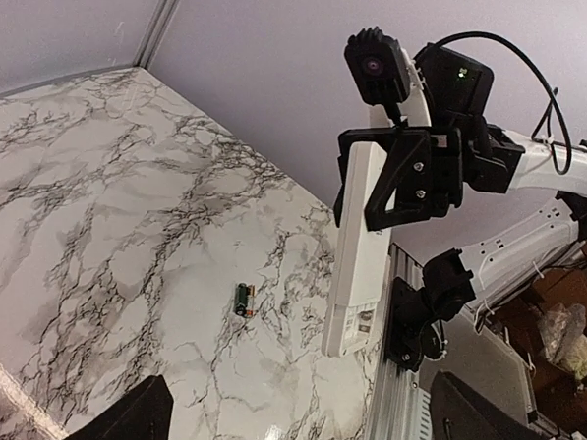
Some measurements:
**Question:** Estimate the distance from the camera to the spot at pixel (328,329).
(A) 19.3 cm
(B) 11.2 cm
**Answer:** A

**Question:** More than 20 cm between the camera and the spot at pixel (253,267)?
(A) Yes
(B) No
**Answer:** A

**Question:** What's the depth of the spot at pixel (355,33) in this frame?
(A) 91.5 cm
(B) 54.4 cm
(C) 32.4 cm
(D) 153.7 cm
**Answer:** B

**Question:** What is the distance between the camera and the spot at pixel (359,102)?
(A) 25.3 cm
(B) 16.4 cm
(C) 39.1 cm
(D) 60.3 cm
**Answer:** D

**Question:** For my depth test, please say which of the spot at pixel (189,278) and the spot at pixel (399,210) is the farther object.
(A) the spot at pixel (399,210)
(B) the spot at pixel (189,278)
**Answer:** B

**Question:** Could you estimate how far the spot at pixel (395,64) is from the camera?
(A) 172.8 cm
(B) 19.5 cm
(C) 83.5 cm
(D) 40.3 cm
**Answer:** B

